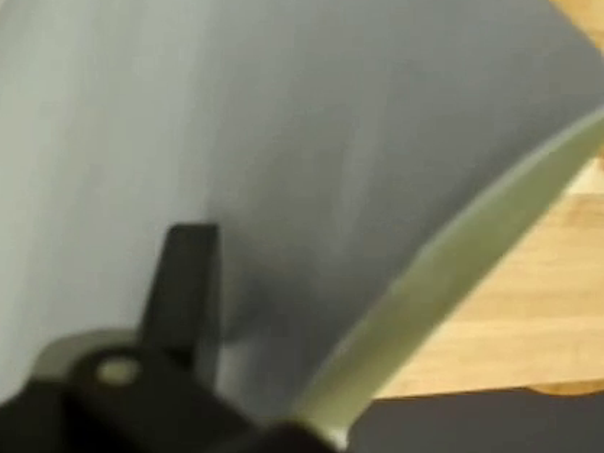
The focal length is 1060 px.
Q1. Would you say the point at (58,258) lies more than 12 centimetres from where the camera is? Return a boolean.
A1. True

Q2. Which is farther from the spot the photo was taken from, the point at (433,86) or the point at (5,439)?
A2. The point at (433,86).

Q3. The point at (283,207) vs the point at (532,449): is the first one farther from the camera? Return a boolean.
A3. False

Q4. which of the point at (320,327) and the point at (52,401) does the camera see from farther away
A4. The point at (320,327).

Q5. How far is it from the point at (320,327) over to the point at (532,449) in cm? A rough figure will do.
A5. 277 centimetres.

